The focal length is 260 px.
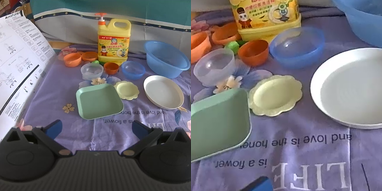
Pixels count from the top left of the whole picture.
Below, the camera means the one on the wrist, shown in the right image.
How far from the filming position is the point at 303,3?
618 millimetres

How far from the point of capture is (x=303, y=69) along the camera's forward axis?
18.85 inches

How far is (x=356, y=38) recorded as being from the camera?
51.8 centimetres

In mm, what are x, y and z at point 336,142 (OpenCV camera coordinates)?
(68, 64, 343)

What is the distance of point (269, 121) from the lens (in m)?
0.404

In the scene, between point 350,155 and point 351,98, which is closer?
point 350,155

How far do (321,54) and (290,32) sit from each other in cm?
7.9

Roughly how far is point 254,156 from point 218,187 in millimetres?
69

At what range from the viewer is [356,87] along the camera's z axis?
41.1 cm

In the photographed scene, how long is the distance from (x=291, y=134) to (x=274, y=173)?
6.7 centimetres

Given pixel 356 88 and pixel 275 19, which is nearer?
pixel 356 88

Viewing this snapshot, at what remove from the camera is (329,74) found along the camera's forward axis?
44.8 centimetres

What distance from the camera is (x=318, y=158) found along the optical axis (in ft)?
1.098

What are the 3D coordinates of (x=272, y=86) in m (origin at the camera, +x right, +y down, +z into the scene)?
(-0.026, -0.016, 0.466)

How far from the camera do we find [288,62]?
0.457 m

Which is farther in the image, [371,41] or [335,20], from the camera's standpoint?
[335,20]

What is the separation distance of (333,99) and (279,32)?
0.785 feet
